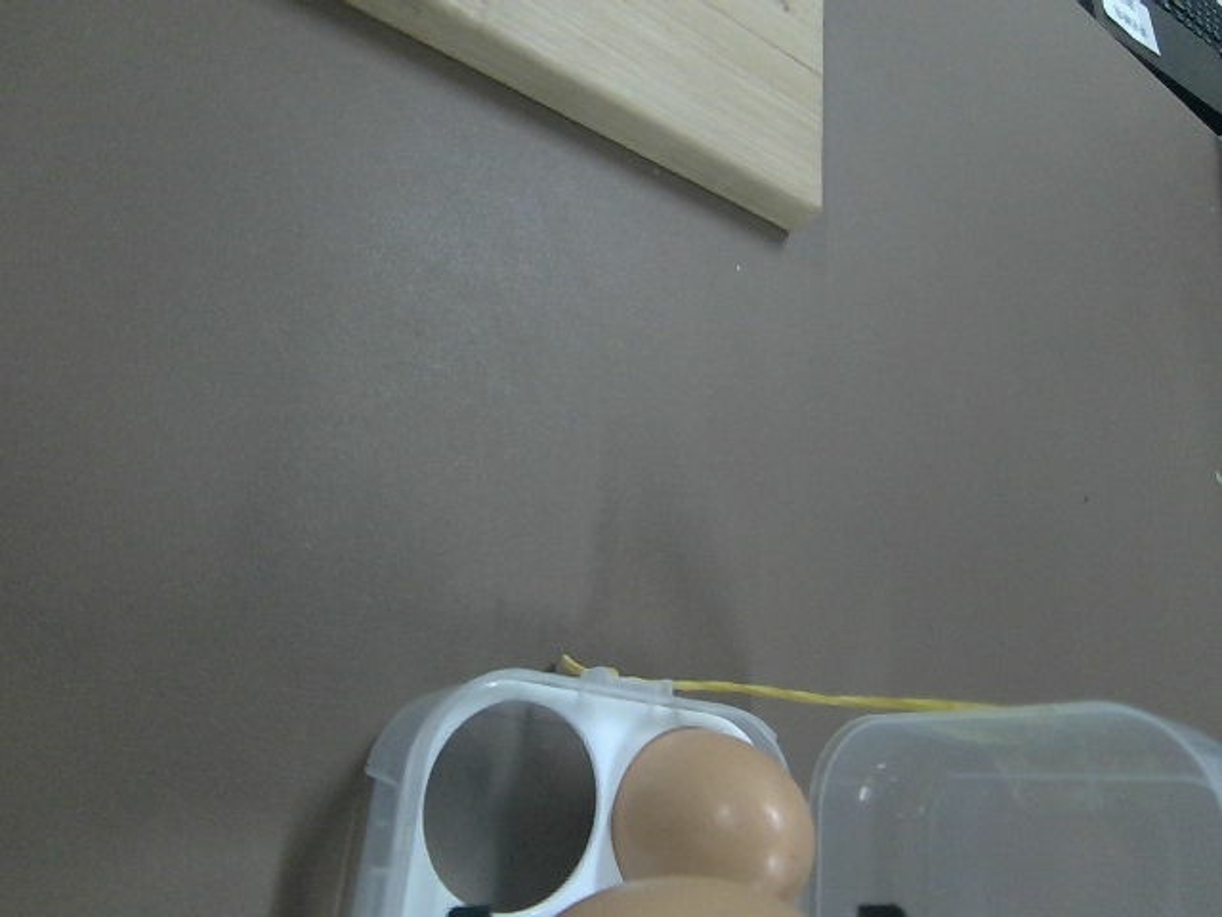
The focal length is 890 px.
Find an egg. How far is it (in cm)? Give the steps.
Location: (707, 807)
Endpoints: (615, 798), (812, 822)
Span in pixels = √((812 − 615)² + (822 − 798)²) = 198 px
Actual span ≈ 4.4 cm
Distance from the camera = focal length × actual span / span in pixels = 890 × 4.4 / 198 = 19.8 cm
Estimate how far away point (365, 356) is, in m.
0.231
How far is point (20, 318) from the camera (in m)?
0.189
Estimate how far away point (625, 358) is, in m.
0.280
